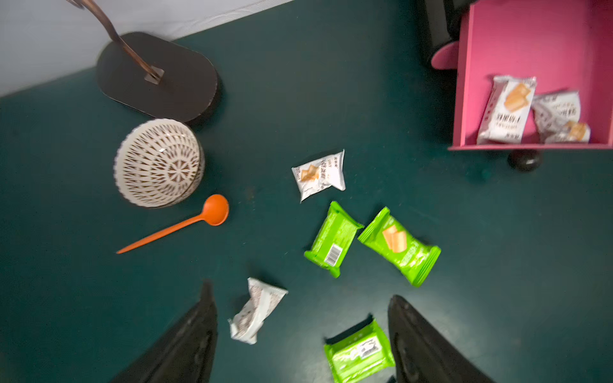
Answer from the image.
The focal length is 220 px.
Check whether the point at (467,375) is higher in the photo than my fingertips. No.
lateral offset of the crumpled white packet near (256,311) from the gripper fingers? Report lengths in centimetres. 5.5cm to the left to line up with the crumpled white packet near (256,311).
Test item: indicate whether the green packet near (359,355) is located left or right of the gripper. Looks like right.
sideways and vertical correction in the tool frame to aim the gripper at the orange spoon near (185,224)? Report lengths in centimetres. The alignment correction needed for the orange spoon near (185,224) in the gripper's frame is 16.6cm to the left and 9.6cm down.
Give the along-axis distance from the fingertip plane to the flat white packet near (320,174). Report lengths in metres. Around 0.210m forward.
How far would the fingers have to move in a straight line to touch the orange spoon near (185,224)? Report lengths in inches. 10.5in from the fingertips.
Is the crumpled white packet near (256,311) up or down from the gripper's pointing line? For pointing at the crumpled white packet near (256,311), the required vertical shift in the tool frame is down.
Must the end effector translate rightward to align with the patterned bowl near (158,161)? No
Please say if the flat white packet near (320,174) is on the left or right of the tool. Right!
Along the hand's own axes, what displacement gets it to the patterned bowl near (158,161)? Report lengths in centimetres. The TCP reaches the patterned bowl near (158,161) after a tool-frame translation of 20.2cm to the left, 2.1cm down and 22.1cm forward.
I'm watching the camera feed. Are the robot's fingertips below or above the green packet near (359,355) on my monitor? In the 2D image, the robot's fingertips are above the green packet near (359,355).
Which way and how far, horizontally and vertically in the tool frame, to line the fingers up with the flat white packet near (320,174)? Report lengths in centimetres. To center the flat white packet near (320,174) on the tool axis, the gripper moves 2.4cm to the right and 3.4cm down.
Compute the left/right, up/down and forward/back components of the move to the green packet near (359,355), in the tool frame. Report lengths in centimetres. In the end effector's frame, the offset from the fingertips to the green packet near (359,355) is 6.7cm to the right, 19.4cm down and 7.9cm forward.
